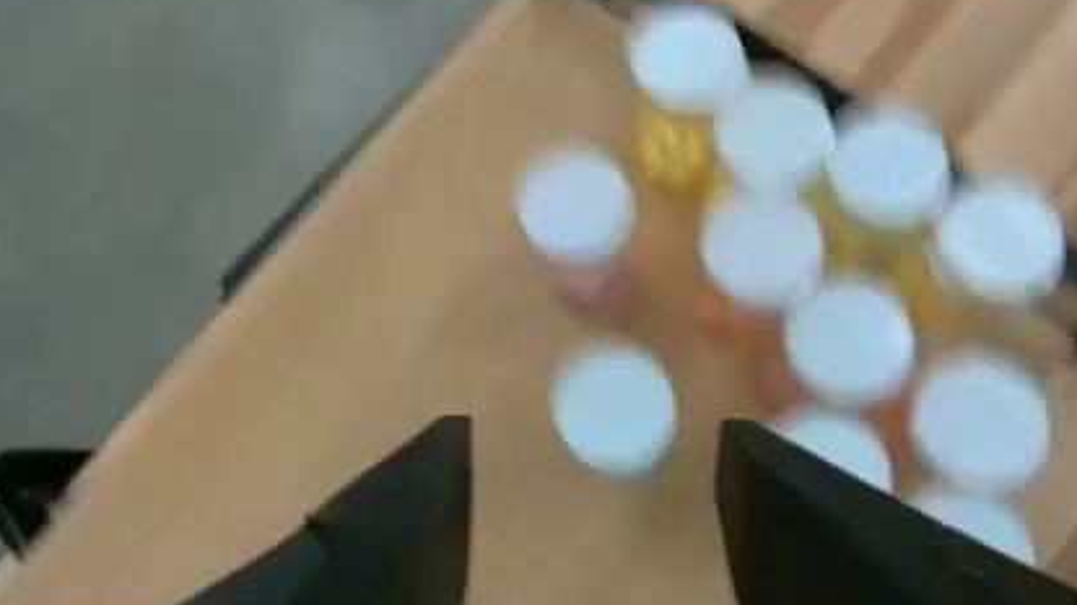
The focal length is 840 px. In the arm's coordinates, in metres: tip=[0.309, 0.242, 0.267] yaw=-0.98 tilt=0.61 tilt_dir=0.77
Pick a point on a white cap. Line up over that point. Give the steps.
White cap: at (611, 395)
Where the gripper would land: (627, 495)
Offset right in the picture ≈ -0.002 m
Offset up in the picture ≈ 0.018 m
Picture right, in the arm's axes = (cos(yaw), sin(yaw)) = (cos(-0.98), sin(-0.98)) = (0.557, -0.830)
Picture up, in the arm's axes = (-sin(yaw), cos(yaw)) = (0.830, 0.557)
Move = offset right × picture right + offset up × picture up = -0.002 × (0.557, -0.830) + 0.018 × (0.830, 0.557) = (0.014, 0.012) m
Target = tip + move = (0.309, 0.242) + (0.014, 0.012) = (0.323, 0.254) m
Distance to move = √(0.014² + 0.012²) = 0.018 m
Already lined up (within 0.02 m)? 0.018 < 0.02, so yes
